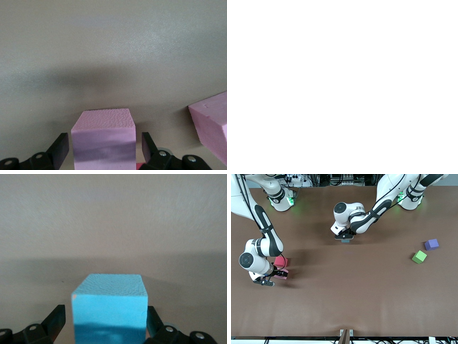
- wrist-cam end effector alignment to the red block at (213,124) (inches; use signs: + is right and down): 4.3, -0.9
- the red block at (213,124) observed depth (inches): 5.4
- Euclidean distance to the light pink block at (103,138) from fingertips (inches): 1.5
